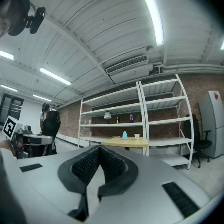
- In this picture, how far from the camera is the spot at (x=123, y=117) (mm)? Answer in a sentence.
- The z-distance from the camera to the spot at (x=123, y=117) is 2181 millimetres.
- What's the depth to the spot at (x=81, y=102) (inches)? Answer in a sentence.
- Looking through the camera, the spot at (x=81, y=102) is about 90.1 inches away.
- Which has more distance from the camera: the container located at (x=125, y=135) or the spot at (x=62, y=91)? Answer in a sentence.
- Between the container located at (x=125, y=135) and the spot at (x=62, y=91), the one that lies farther from the camera is the spot at (x=62, y=91).
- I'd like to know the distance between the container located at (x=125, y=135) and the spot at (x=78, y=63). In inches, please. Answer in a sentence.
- The distance of the container located at (x=125, y=135) from the spot at (x=78, y=63) is about 93.5 inches.
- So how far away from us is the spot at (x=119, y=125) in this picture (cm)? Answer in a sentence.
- The estimated depth of the spot at (x=119, y=125) from the camera is 149.1 centimetres.
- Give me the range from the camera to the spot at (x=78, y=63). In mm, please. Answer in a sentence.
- The range from the camera to the spot at (x=78, y=63) is 1646 millimetres.
